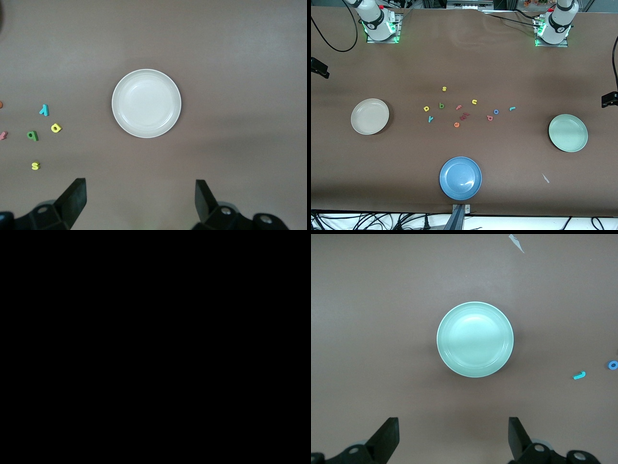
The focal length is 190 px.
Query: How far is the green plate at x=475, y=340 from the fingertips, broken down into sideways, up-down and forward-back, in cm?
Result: My fingers reach the green plate at x=475, y=340 once I move 3.6 cm to the right, 6.2 cm up and 33.9 cm forward.
